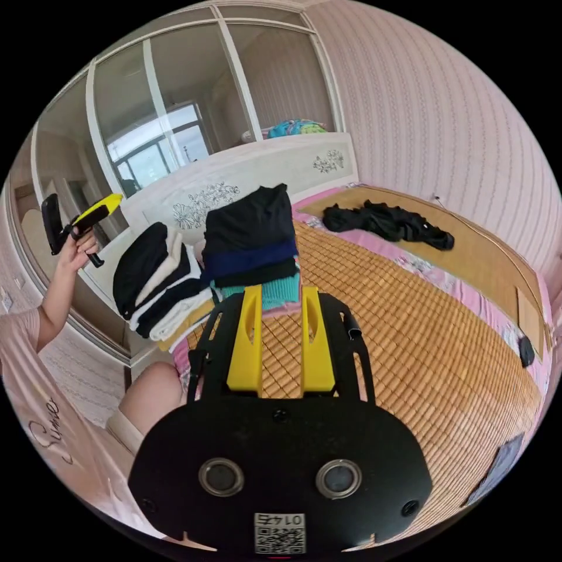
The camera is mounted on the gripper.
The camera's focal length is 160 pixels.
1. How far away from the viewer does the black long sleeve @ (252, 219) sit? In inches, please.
About 17 inches
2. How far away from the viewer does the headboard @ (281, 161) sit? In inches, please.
About 34 inches
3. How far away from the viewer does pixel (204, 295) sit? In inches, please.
About 19 inches
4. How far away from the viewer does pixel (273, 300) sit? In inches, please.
About 17 inches
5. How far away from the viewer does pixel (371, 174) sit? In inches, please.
About 45 inches
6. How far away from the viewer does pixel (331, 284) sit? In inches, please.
About 22 inches
